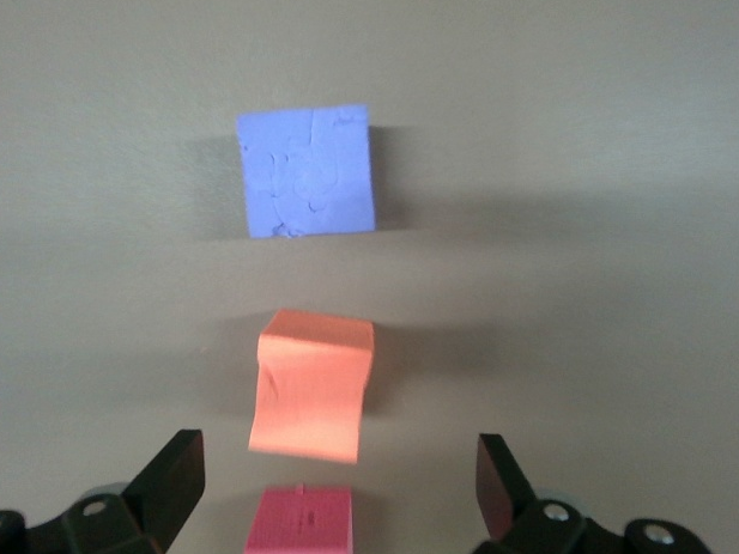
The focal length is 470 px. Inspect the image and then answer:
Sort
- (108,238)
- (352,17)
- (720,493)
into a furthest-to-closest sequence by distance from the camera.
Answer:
(720,493) > (108,238) > (352,17)

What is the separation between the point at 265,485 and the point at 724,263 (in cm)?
33.2

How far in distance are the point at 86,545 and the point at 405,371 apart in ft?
0.739

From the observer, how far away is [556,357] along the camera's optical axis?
29.9 cm

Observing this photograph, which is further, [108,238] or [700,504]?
[700,504]

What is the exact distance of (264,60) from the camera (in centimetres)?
26.6

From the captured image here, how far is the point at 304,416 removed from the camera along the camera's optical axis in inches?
9.52

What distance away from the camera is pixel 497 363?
0.300 m

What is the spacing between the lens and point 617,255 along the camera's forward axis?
288 mm

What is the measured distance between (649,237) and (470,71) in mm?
151

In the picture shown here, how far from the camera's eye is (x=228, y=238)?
0.932ft

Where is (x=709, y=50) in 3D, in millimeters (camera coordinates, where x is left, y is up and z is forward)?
(-196, 131, 268)

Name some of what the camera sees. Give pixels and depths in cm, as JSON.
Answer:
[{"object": "orange block", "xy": [310, 382], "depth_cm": 23.9}, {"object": "purple cube", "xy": [307, 171], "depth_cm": 22.2}, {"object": "red-pink cube", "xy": [298, 530], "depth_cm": 27.6}]

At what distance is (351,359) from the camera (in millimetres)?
238

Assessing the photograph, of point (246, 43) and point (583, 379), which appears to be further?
point (583, 379)

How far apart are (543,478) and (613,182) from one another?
201 millimetres

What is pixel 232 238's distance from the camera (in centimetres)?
28.4

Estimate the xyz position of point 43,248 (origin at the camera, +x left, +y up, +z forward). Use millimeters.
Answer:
(200, 18, 283)
